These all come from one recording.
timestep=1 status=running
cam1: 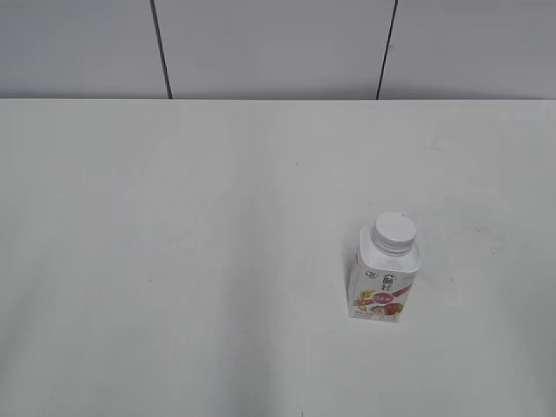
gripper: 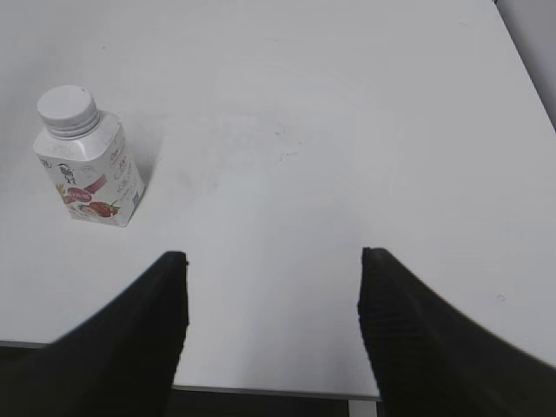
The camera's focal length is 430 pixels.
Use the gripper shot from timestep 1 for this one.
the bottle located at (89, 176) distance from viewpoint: 33 cm.
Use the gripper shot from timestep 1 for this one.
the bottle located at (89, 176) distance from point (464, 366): 31 cm.
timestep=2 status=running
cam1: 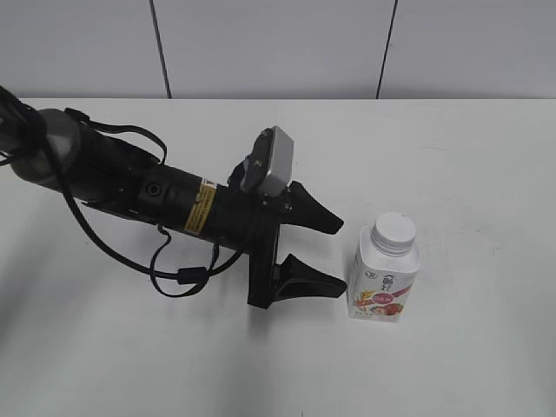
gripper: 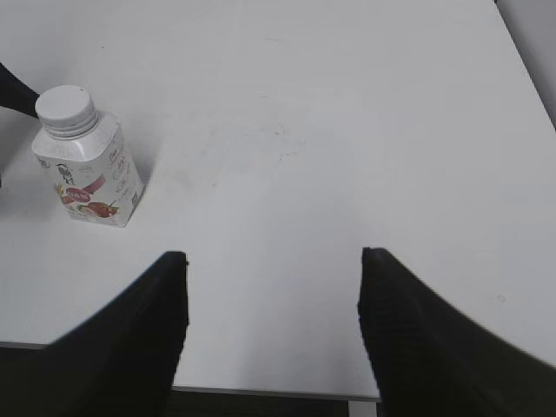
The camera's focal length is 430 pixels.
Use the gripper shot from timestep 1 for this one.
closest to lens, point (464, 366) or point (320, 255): Point (464, 366).
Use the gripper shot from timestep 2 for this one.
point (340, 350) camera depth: 33 cm.
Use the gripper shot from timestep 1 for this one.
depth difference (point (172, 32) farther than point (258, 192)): 14 cm.
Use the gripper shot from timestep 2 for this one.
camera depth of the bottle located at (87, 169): 32 cm.
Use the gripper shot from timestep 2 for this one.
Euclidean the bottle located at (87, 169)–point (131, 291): 25 cm.
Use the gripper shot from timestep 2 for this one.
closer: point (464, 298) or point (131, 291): Point (131, 291).
